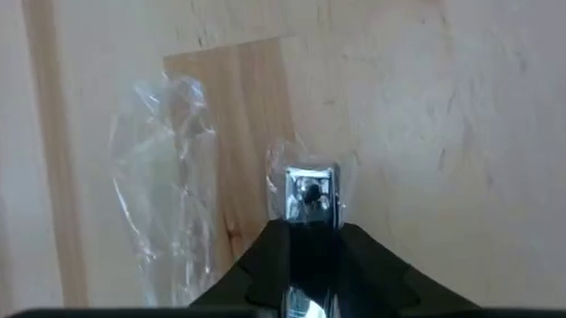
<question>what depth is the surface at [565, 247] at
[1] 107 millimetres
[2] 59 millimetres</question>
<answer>[1]</answer>
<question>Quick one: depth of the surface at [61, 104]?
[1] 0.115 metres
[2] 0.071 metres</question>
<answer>[1]</answer>
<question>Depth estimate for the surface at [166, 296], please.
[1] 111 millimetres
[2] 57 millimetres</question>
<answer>[1]</answer>
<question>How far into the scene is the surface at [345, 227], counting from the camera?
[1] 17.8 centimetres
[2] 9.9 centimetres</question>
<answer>[2]</answer>
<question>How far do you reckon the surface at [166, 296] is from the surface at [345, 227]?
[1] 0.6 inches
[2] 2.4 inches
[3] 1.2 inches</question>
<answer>[2]</answer>
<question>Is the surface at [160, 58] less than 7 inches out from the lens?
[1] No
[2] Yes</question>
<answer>[2]</answer>
